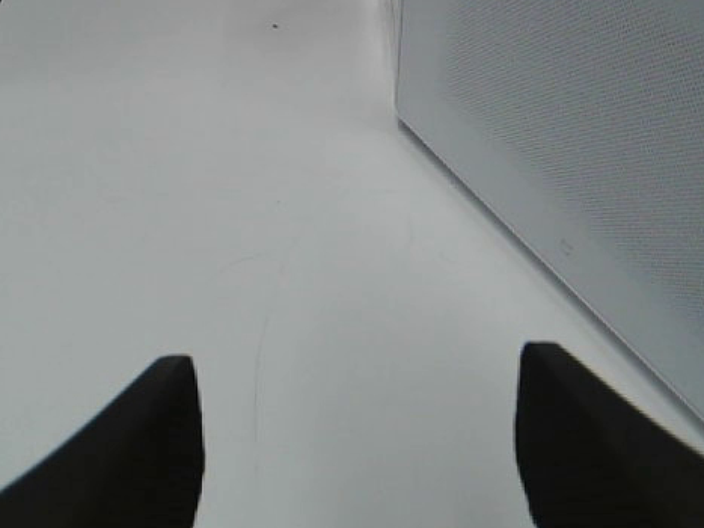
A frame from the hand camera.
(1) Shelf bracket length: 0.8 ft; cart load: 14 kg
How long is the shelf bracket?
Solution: 0.8 ft
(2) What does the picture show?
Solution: A pale, lightly scuffed surface with a grey, finely textured panel at the upper right and two dark gripper fingertips at the bottom.
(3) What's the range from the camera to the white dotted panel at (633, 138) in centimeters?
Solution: 33.7
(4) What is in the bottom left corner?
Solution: It is a dark, blurry gripper finger.
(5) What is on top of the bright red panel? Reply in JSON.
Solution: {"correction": "The panel is grey, not red, and nothing is seen resting on it."}
